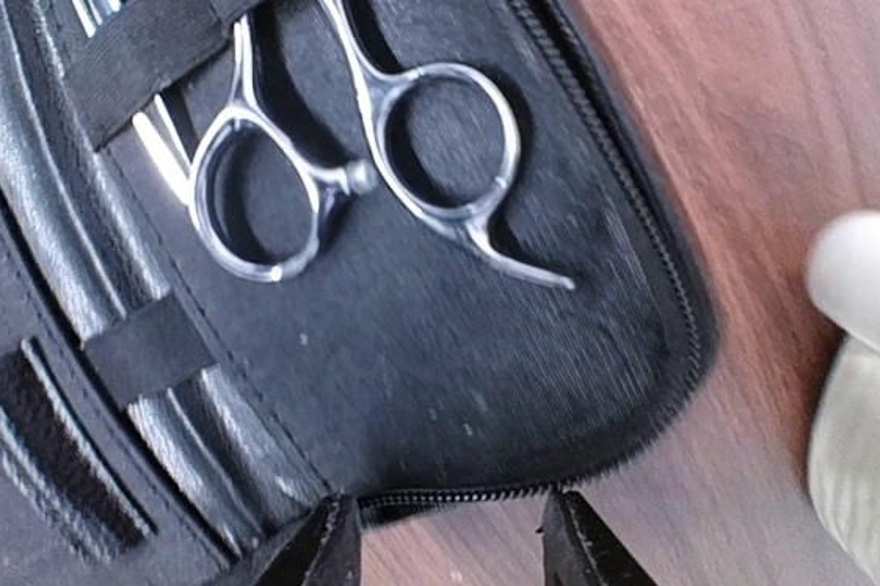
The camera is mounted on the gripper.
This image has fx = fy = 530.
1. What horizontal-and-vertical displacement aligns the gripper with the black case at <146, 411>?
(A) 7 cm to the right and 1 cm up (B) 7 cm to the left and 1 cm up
B
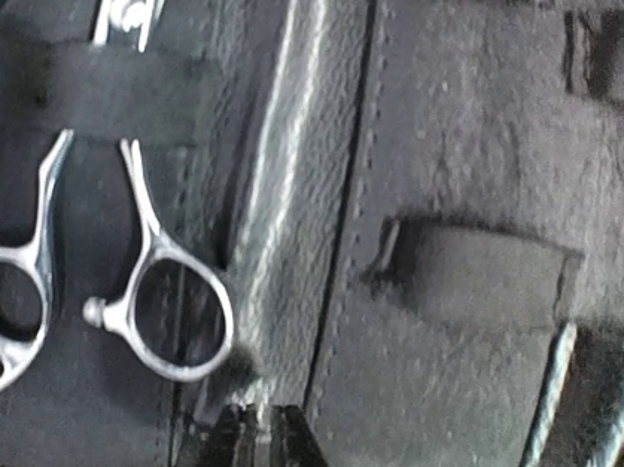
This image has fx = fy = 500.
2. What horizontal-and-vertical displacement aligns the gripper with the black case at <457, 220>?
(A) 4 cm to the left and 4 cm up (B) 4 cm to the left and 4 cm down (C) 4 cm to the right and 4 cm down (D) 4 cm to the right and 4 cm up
D
